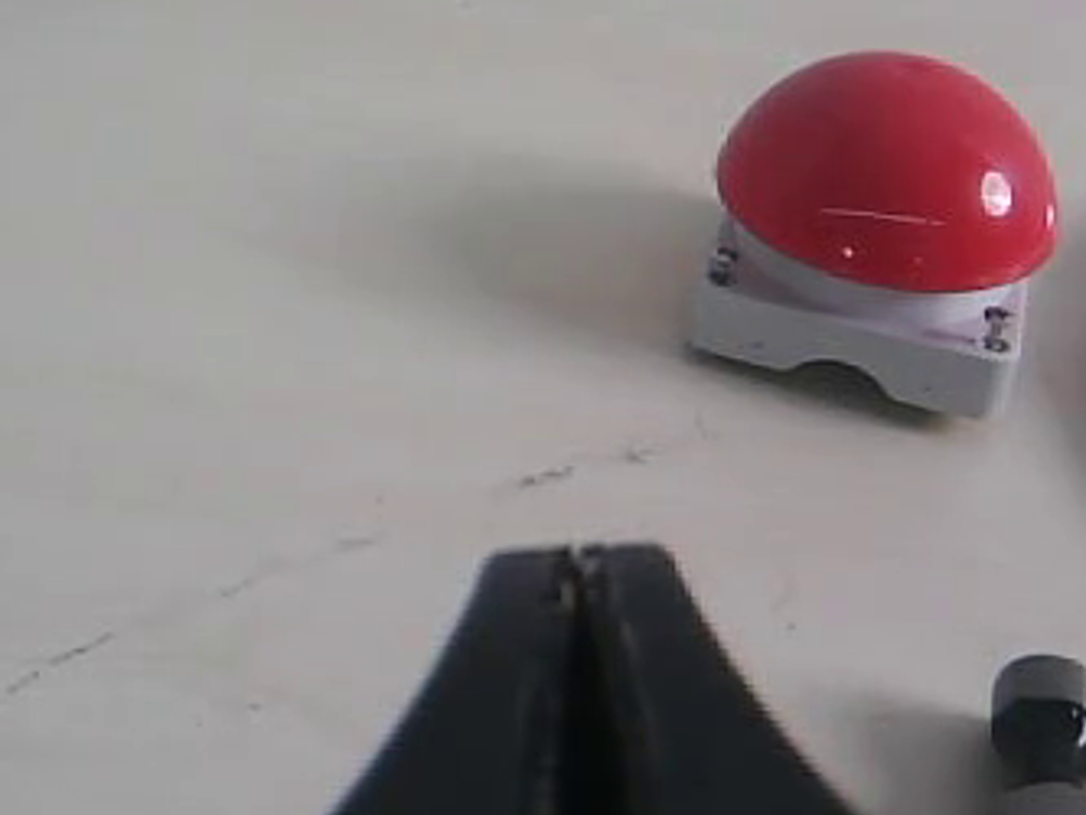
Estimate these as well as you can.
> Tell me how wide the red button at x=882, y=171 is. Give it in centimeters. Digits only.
8.7
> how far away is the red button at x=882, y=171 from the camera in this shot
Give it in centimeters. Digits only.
41.0
